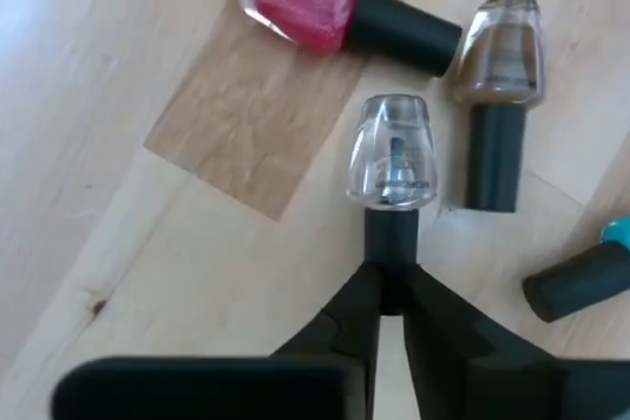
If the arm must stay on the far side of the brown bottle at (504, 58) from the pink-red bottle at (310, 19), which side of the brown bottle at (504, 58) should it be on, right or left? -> right
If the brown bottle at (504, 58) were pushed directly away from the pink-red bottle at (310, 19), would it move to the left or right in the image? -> right
